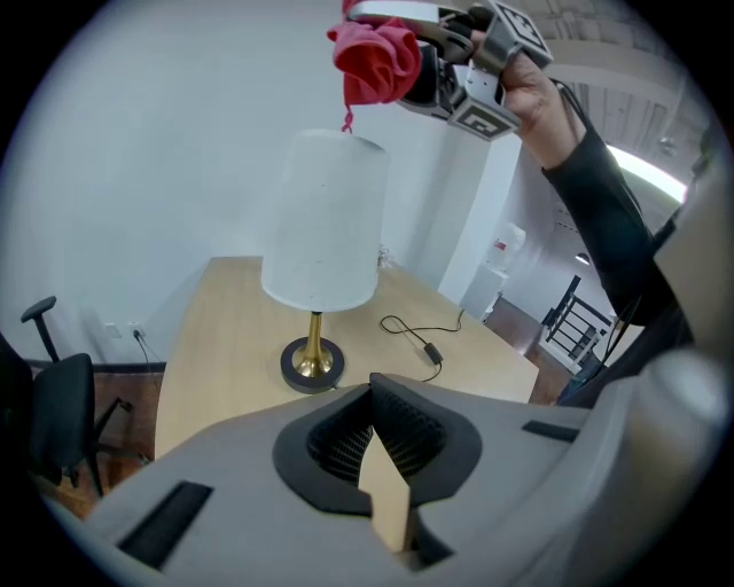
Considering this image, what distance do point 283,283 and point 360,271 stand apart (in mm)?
82

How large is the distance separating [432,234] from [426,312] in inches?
31.26

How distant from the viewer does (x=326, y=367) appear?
1.054 ft

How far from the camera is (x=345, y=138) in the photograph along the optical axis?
0.128 m

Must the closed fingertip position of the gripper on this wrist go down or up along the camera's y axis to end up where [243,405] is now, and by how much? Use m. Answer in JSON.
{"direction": "down", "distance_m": 0.147}

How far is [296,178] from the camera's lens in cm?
13.9

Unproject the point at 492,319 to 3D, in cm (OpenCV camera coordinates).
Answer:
(211.3, 50.3, 254.6)

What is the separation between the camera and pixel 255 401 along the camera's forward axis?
9.46 inches

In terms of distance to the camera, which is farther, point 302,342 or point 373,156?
point 302,342

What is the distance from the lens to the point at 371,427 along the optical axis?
0.098 metres

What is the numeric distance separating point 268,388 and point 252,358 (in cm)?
8.2

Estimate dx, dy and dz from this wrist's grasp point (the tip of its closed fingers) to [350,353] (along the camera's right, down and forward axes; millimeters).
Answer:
(-51, 101, 291)

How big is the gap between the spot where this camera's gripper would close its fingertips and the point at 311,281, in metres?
0.105

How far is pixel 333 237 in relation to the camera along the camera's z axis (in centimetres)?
15.8

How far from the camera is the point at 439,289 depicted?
125.9cm

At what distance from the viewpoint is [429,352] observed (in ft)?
1.442

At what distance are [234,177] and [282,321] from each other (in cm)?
62.8

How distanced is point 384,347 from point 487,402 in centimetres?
39.4

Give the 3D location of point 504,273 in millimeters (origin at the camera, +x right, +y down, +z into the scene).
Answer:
(1351, -163, 1456)

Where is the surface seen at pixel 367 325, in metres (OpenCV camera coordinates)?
(-0.002, 0.106, 0.512)

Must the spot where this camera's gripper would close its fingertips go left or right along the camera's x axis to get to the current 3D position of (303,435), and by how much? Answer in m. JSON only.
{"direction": "left", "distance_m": 0.032}

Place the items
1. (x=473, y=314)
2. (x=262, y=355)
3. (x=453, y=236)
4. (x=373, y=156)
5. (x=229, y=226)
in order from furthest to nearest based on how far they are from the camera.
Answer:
(x=473, y=314) → (x=453, y=236) → (x=229, y=226) → (x=262, y=355) → (x=373, y=156)

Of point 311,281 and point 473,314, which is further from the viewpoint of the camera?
point 473,314

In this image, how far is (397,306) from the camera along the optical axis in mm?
644

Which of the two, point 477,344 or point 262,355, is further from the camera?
point 477,344

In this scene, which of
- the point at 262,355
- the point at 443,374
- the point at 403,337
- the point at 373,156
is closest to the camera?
the point at 373,156

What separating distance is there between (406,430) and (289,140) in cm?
91.1
